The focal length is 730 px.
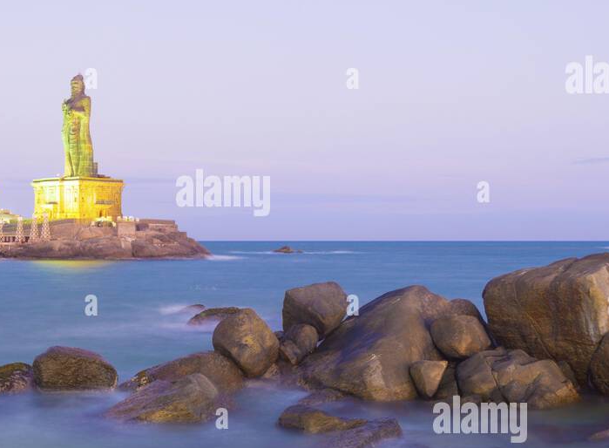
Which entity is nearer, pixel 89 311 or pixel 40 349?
pixel 40 349

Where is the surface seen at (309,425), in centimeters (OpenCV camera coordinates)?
(8, 385, 1392)

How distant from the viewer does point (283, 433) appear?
13.9 metres

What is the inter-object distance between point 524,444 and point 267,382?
618 cm

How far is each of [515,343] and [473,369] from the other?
2.02 m

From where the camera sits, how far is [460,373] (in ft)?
52.8

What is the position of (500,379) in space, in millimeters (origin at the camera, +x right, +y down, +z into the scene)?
(4034, 3248, 15675)

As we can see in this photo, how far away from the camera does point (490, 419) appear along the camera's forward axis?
580 inches

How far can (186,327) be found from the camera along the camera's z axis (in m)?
30.8

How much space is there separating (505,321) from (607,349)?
2.21m

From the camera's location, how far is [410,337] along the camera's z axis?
1710 cm

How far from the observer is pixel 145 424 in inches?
556

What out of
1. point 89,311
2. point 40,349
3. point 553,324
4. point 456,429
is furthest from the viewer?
point 89,311

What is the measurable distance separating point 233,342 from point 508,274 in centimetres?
691

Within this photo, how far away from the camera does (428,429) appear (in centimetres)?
1430

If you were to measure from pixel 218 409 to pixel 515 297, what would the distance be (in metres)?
7.27

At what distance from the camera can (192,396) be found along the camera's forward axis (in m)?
14.6

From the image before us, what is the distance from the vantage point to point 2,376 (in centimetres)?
1650

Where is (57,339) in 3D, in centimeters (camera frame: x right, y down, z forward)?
(-1025, 480, 2922)

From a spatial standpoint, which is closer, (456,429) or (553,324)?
(456,429)

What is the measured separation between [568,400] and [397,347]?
11.8 feet

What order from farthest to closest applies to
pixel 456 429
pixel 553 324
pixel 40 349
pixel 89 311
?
pixel 89 311, pixel 40 349, pixel 553 324, pixel 456 429

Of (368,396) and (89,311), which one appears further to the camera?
(89,311)
